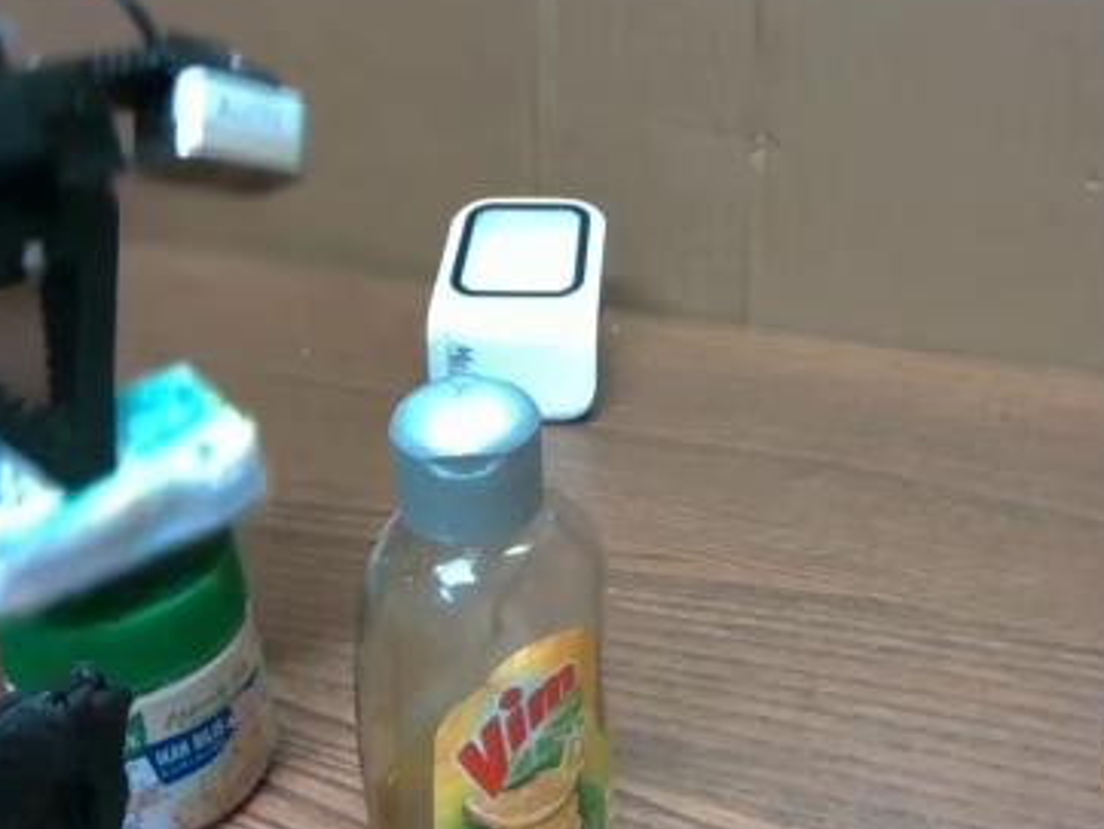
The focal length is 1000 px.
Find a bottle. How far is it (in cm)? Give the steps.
Location: (484, 744)
Edges: (359, 649), (601, 641)
Span in pixels = √((601 − 359)² + (649 − 641)²) = 242 px
Actual span ≈ 5.5 cm
Distance from the camera = focal length × actual span / span in pixels = 1000 × 5.5 / 242 = 22.7 cm
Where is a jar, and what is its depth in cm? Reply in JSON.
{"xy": [163, 631], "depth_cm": 26.5}
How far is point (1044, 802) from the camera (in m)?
0.312
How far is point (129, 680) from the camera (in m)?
0.262
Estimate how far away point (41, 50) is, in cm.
81.0
